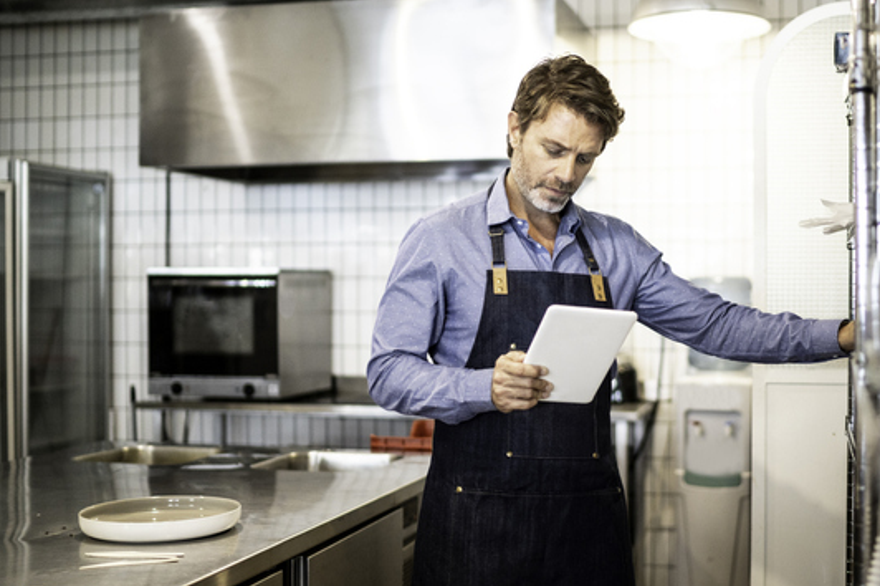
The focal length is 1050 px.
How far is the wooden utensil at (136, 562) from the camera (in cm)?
179.4
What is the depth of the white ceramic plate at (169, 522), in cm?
200.0
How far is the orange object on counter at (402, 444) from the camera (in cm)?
346.1
